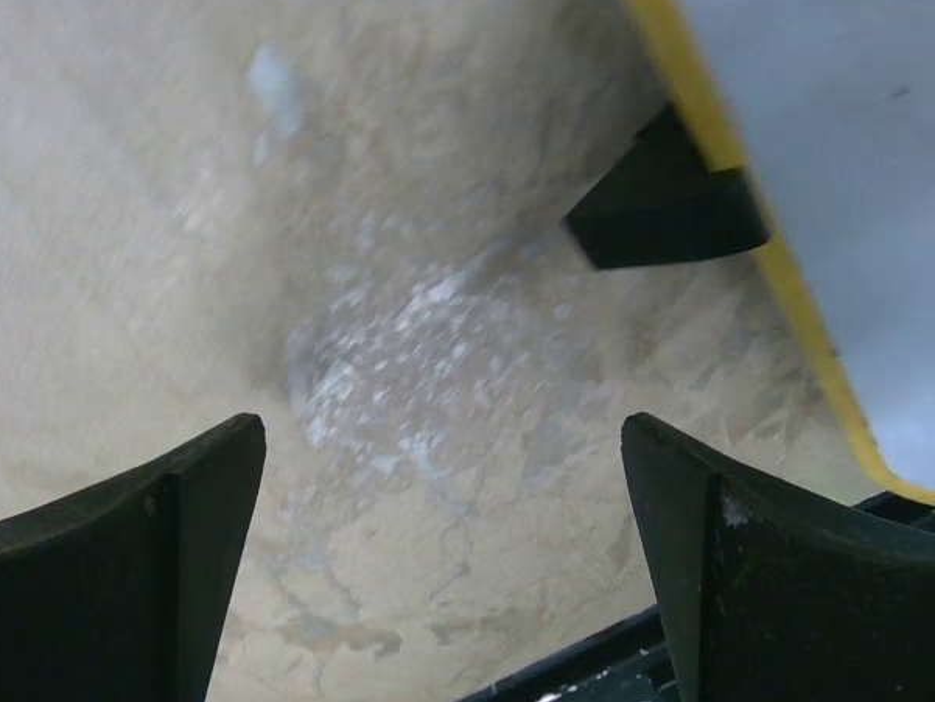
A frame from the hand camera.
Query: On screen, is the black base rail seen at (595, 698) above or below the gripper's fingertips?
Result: below
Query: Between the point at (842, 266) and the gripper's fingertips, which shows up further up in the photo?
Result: the point at (842, 266)
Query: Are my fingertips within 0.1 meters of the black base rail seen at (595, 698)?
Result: no
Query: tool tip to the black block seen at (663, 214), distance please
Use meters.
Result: 0.076
